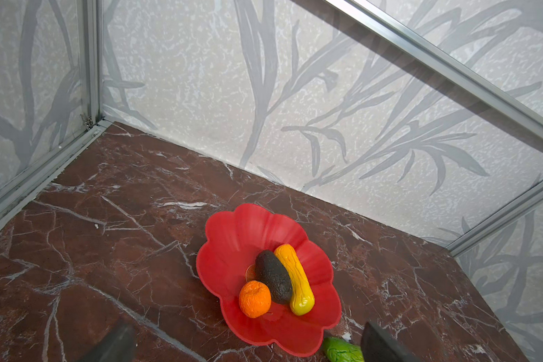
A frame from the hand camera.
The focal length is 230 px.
### With pixel x growing to the right, is the gripper's x-coordinate smaller or larger than the dark avocado at column 272, row 274's in the camera image?
[A] smaller
[B] larger
[A]

### From the camera's view, which way should the gripper move to get away from the dark avocado at column 272, row 274: right or left?
[A] right
[B] left
[B]

### A gripper heading camera-left to come level with the yellow-orange gourd at column 302, row 301 halts here. Which error is this, overshot or stopped short?
[A] overshot
[B] stopped short
[A]

